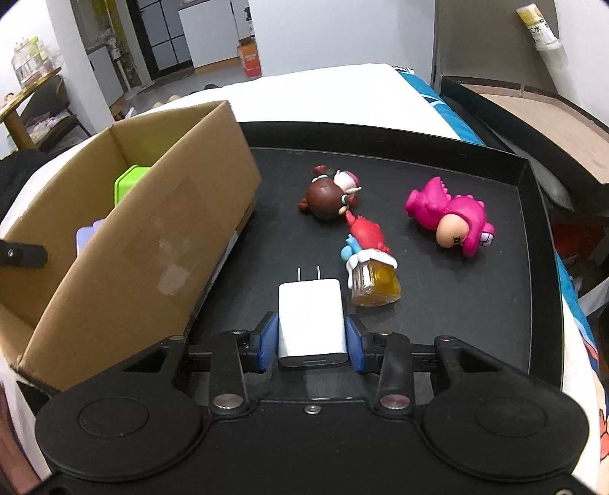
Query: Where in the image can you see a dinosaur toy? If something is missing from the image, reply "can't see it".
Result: (453, 217)
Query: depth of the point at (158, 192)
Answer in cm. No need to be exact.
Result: 12
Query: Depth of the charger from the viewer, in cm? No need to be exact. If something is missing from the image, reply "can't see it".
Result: 13
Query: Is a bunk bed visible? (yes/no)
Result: no
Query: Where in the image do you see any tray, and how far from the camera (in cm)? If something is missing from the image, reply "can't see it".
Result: (533, 244), 17 cm
